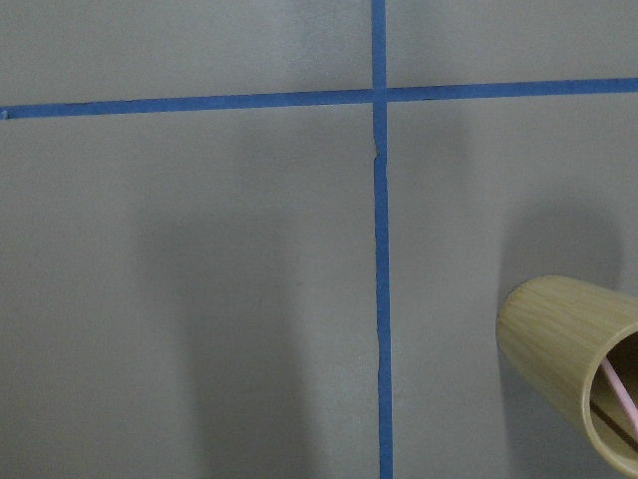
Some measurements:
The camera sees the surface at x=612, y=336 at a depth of 8 inches.
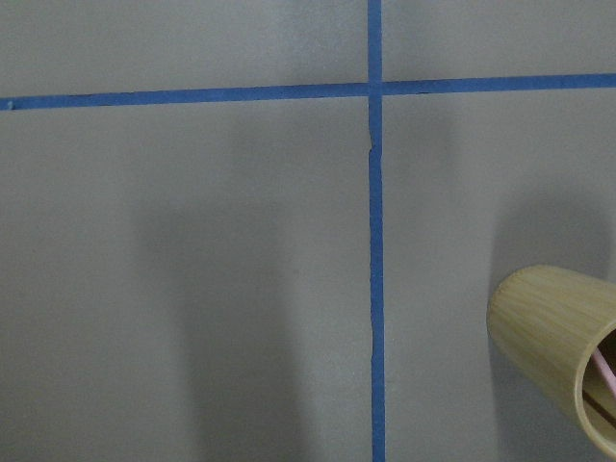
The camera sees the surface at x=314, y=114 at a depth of 13 inches.
